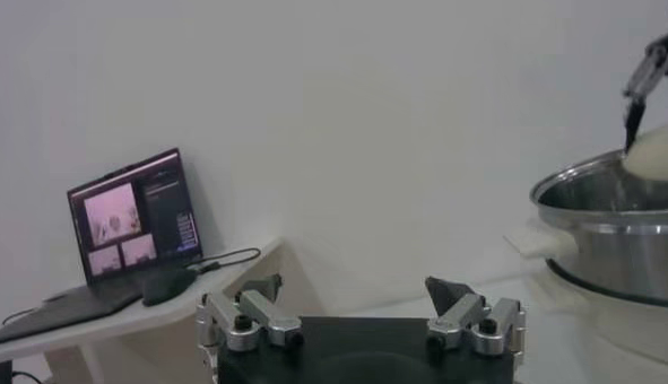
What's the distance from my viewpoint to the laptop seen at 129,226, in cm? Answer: It's about 92.0 centimetres away.
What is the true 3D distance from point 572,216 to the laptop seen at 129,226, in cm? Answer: Somewhere around 93.4 centimetres.
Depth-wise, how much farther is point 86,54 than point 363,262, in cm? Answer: Roughly 13.1 centimetres farther from the camera.
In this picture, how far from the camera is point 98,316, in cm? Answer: The camera is 61.7 centimetres from point 98,316.
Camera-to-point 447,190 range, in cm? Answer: I'd say 71.5 centimetres.
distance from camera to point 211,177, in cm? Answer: 86.5 centimetres, roughly.
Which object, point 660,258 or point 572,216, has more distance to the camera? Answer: That would be point 572,216.
